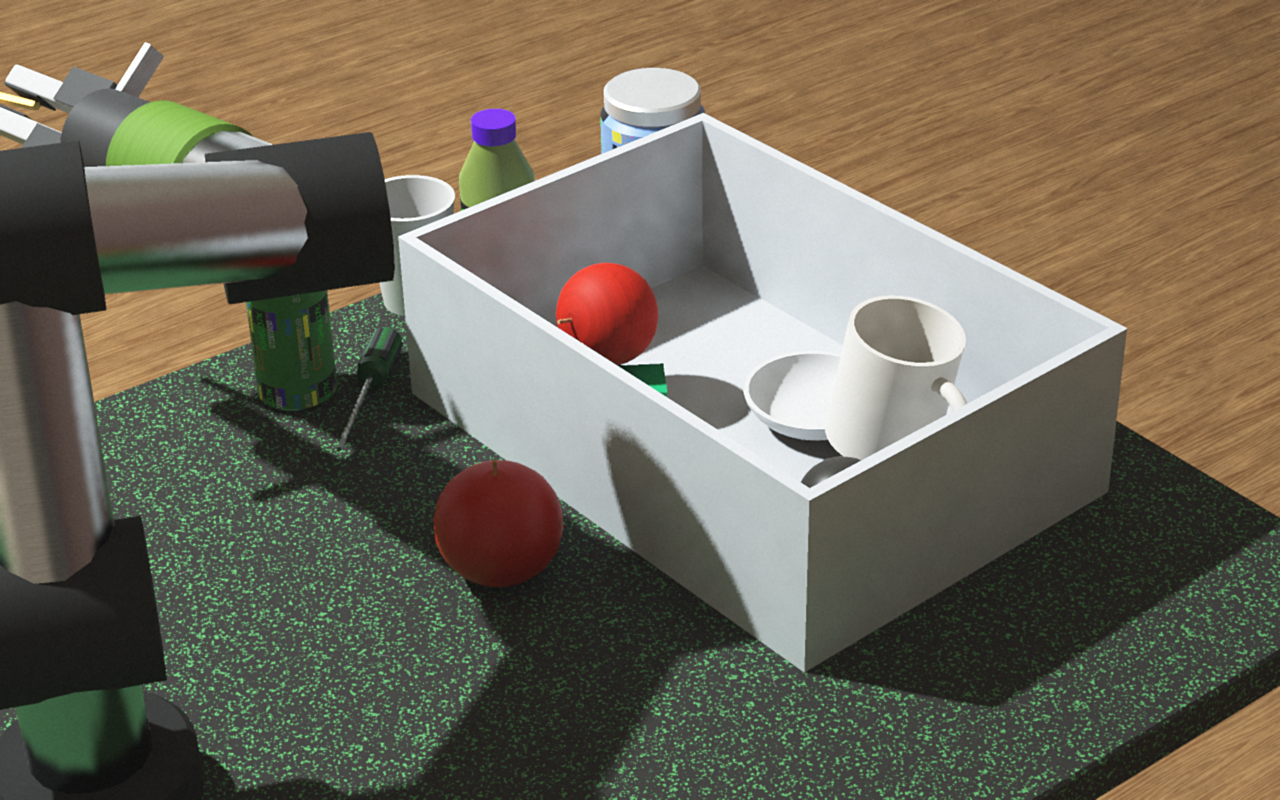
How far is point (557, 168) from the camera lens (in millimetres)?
3590

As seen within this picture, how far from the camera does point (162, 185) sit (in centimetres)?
115.8

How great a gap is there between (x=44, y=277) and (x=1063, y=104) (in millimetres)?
2864

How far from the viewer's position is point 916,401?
4.558ft

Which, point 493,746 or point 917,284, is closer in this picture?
point 493,746

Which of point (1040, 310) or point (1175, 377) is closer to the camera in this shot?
point (1040, 310)

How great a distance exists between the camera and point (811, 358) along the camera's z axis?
1.528 m

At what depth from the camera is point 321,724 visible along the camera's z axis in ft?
4.170

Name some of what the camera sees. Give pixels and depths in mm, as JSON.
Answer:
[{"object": "mug", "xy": [889, 386], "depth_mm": 1383}]

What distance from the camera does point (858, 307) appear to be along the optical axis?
141.3 centimetres

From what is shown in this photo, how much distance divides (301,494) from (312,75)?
252.7cm

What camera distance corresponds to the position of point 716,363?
156.2cm

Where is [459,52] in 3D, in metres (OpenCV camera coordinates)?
(-0.308, -0.593, 3.945)

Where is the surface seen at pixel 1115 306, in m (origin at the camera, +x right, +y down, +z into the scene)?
(0.663, -0.130, 3.222)

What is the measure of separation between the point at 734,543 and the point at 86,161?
1.432 feet

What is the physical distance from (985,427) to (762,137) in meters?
2.388

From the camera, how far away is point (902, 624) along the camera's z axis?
1334mm

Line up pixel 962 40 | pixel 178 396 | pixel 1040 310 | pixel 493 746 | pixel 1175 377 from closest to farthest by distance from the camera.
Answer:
pixel 493 746
pixel 1040 310
pixel 178 396
pixel 1175 377
pixel 962 40
